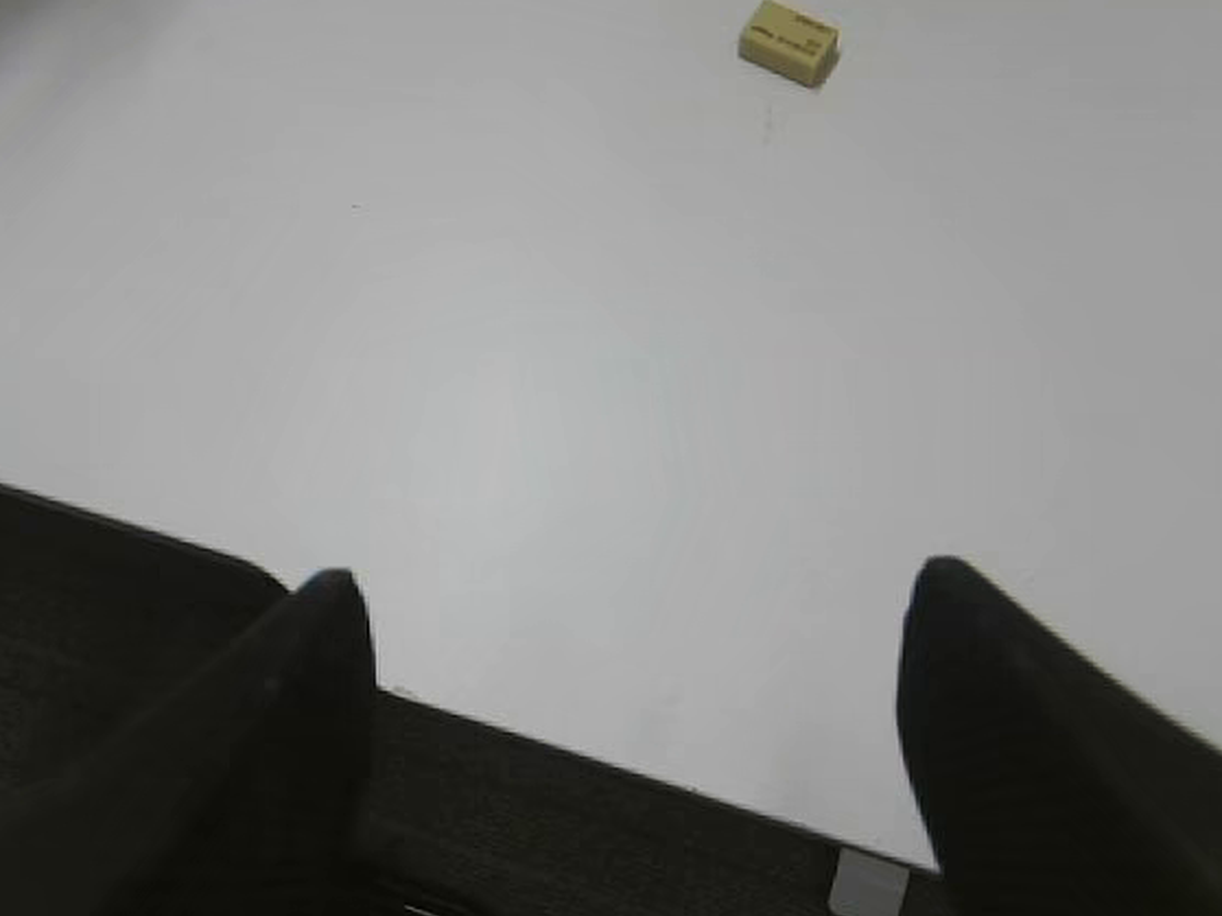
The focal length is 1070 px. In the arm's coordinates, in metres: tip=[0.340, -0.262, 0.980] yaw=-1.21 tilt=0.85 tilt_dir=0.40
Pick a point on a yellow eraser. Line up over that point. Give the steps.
Yellow eraser: pixel (788, 42)
Where the gripper would land: (668, 799)
Gap right in the image ≈ 0.050 m
Gap up in the image ≈ 0.261 m
Image right, in the arm's axes = (cos(yaw), sin(yaw)) = (cos(-1.21), sin(-1.21)) = (0.353, -0.936)
Image up, in the arm's axes = (-sin(yaw), cos(yaw)) = (0.936, 0.353)
Move = gap right · image right + gap up · image up = 0.050 · (0.353, -0.936) + 0.261 · (0.936, 0.353) = (0.262, 0.045) m
Target = tip + move = (0.340, -0.262) + (0.262, 0.045) = (0.602, -0.217) m
Distance to move = √(0.262² + 0.045²) = 0.266 m
Lined up to begin with (within 0.02 m)? 0.266 ≥ 0.02, so no
